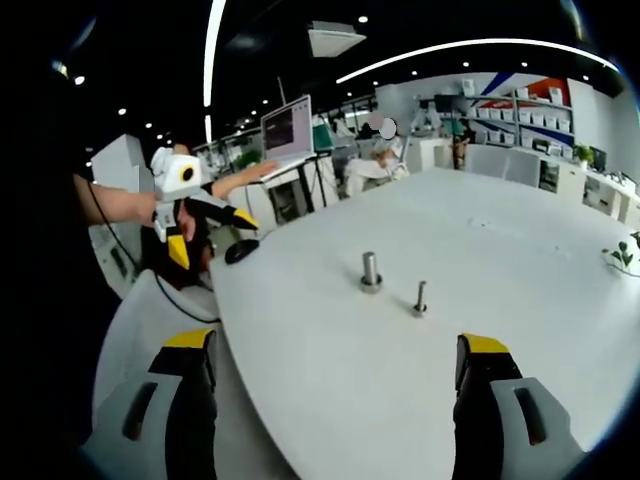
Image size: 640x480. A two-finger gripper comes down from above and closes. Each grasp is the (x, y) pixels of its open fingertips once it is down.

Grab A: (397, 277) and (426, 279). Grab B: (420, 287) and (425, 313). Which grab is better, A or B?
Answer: B

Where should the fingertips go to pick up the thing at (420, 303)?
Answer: [[415, 287], [428, 313]]

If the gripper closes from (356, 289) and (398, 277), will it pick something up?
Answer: No

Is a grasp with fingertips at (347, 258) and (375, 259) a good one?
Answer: No

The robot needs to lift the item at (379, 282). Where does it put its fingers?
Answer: [[353, 273], [387, 269]]

